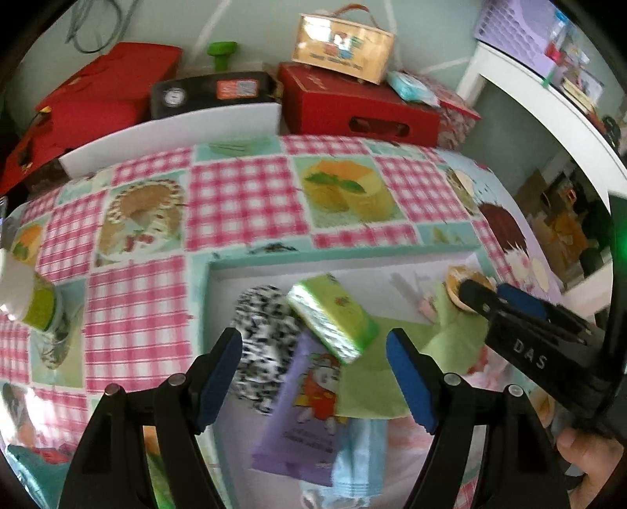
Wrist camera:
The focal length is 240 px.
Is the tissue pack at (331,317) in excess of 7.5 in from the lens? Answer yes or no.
no
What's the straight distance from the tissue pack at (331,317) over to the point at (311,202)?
around 5.7 in
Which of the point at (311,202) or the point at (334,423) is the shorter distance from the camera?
the point at (334,423)
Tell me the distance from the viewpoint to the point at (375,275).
around 8.7 in
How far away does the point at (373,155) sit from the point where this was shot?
around 12.4 in
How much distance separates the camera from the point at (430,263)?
around 9.4 in
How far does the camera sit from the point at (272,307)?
around 6.4 in
